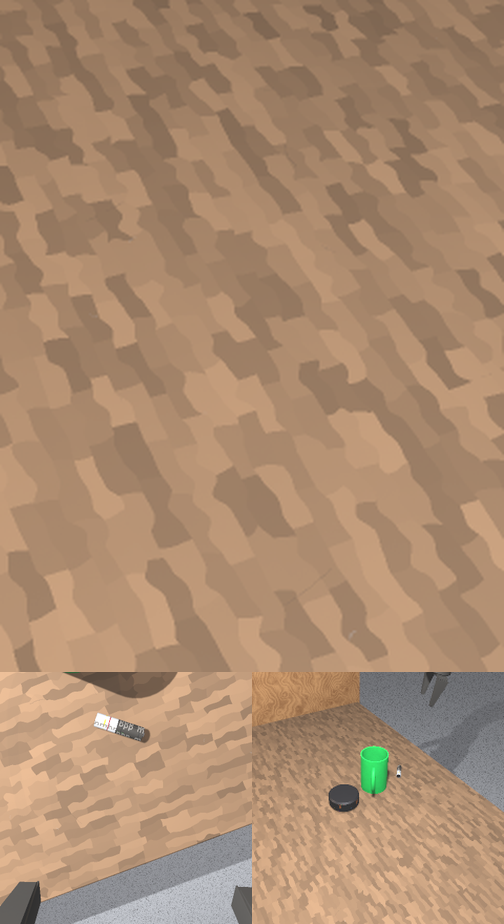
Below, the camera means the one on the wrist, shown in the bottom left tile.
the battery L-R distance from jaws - Left by 4 mm.
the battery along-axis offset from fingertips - 234 mm.
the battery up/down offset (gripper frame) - Up by 2 mm.
